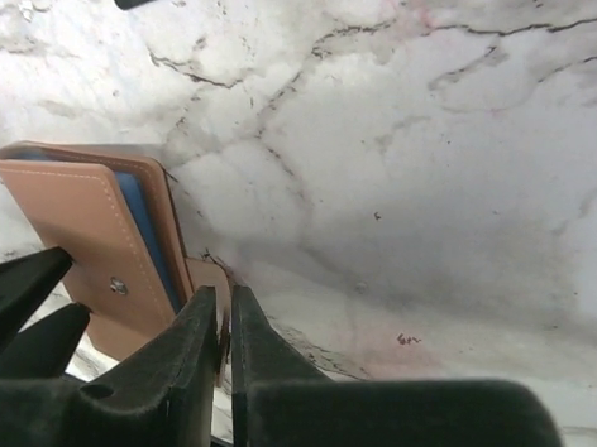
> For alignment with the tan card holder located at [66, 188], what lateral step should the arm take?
left: 5.4 cm
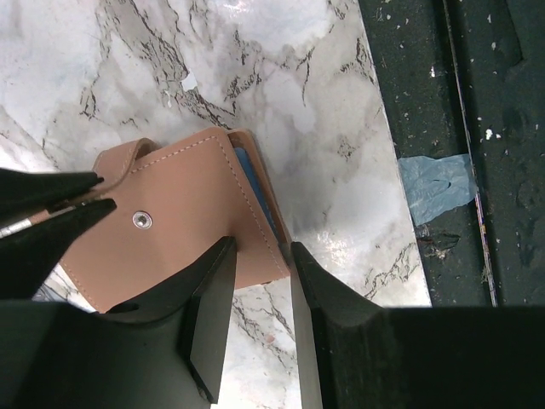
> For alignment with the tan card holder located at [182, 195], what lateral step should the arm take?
left: 3.3 cm
